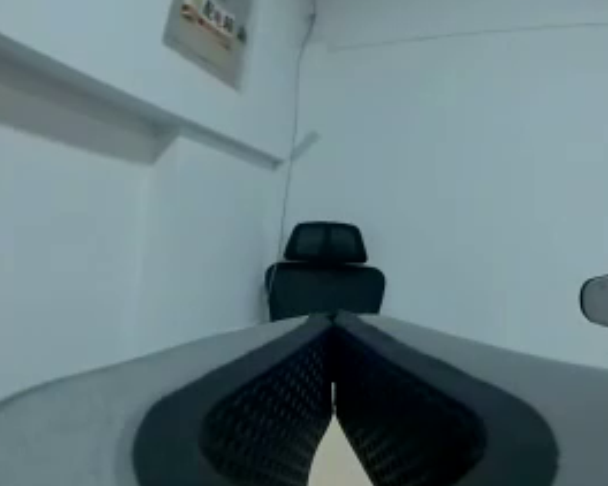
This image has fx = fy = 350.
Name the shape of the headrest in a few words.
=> A rounded trapezoid, wider at the bottom.
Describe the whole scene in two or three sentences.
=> A gripper with two dark, textured fingers reaches in from the bottom edge over a pale grey surface. Behind it stands a black chair with a headrest, in front of plain white walls. A poster hangs on the wall at the upper left, and a thin cable runs down near the corner.
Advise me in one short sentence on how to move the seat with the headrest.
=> Hold it firmly by the backrest rather than the headrest, and move it slowly.
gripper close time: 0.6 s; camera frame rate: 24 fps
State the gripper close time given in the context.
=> 0.6 s
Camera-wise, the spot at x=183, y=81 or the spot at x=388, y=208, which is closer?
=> That's the spot at x=183, y=81.
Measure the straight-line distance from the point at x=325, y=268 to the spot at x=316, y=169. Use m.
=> Best guess: 0.48 m.
